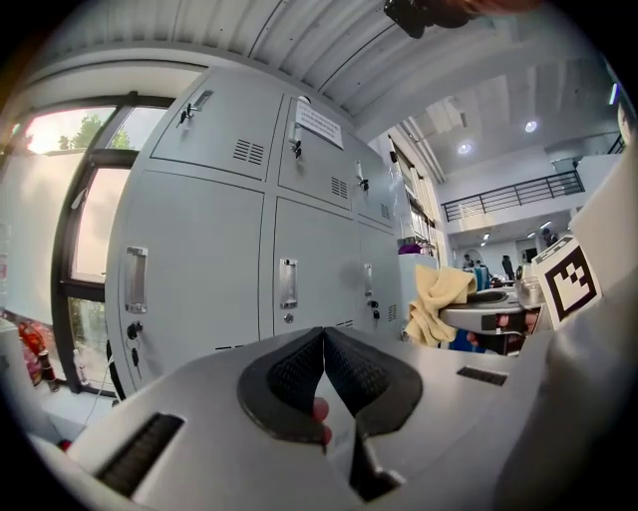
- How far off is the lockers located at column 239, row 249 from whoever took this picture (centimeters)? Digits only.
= 26.9
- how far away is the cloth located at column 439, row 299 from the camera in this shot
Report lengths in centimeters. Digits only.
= 15.5
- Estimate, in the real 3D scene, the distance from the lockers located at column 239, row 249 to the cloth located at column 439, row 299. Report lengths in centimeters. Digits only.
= 33.0
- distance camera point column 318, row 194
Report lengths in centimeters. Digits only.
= 40.9
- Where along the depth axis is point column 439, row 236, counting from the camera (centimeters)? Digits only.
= 471.9
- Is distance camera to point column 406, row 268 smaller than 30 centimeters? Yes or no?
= no
